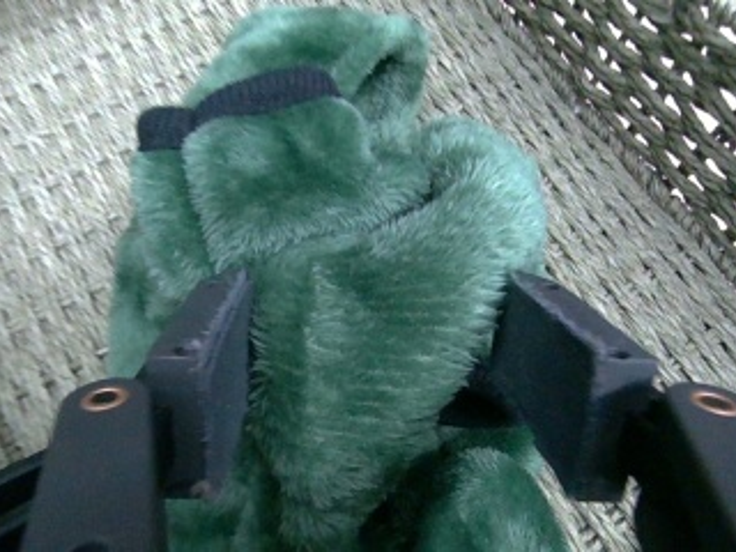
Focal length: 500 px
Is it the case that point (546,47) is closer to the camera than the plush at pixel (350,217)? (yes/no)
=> no
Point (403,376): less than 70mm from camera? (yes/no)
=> no
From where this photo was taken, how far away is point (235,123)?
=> Roughly 11.1cm.
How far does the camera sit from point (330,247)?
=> 10.6cm, roughly.
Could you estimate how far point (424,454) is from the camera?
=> 9.0cm, roughly.
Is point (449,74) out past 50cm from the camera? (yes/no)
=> no
